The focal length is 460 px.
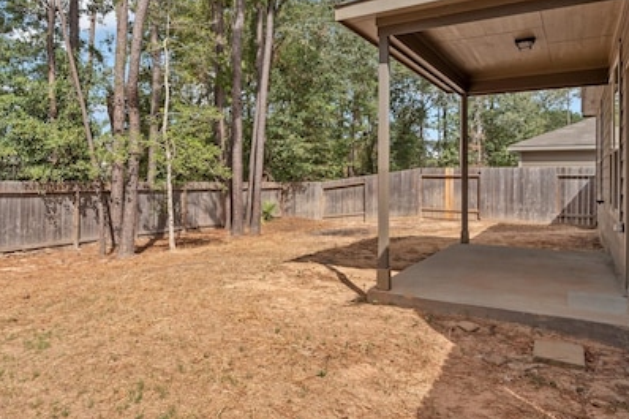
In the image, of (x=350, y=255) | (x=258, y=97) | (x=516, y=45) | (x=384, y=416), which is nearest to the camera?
(x=384, y=416)

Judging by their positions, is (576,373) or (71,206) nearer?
(576,373)

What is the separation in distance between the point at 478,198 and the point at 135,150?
10041 millimetres

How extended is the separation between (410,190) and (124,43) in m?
9.82

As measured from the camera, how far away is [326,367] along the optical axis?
130 inches

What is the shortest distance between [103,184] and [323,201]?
7962 millimetres

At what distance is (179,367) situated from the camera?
3.24 metres

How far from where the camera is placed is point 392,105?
2391cm

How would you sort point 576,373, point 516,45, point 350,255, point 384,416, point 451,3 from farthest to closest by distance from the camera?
point 350,255, point 516,45, point 451,3, point 576,373, point 384,416

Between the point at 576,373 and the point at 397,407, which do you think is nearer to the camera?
the point at 397,407

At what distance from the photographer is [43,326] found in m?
4.10

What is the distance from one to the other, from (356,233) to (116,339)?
8045 millimetres

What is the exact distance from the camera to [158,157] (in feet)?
29.7

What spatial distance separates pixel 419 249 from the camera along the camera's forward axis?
8399 millimetres

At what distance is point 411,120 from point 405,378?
2271cm

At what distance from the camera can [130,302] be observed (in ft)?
16.0

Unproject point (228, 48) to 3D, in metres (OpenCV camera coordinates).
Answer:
(-2.63, -4.89, 13.40)

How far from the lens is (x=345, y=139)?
2093 cm

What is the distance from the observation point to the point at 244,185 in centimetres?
1259

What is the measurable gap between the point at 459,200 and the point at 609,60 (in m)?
7.24

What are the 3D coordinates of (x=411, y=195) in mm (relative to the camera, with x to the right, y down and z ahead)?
(2885, -499, 14882)

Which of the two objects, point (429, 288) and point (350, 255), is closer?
point (429, 288)

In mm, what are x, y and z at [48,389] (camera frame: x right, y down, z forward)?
(-1740, 1172, 2889)
